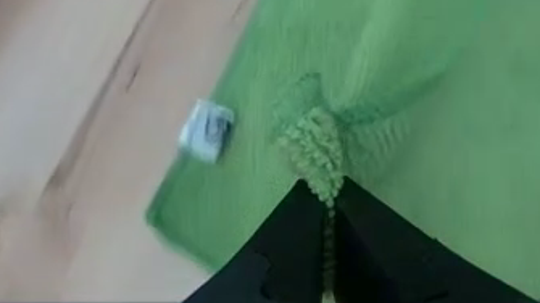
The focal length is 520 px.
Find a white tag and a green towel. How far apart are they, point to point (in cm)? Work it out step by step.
White tag: pixel (211, 120), depth ~ 21.7 cm
Green towel: pixel (510, 57), depth ~ 18.8 cm
Gap across the image ~ 11.3 cm
Depth gap = 21.7 - 18.8 = 2.9 cm
Straight-line distance = sqrt(gap across the image**2 + depth gap**2) = sqrt(11.3**2 + 2.9**2) = 11.7 cm
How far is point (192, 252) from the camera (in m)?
0.203
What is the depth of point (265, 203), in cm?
20.0
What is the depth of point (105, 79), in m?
0.241
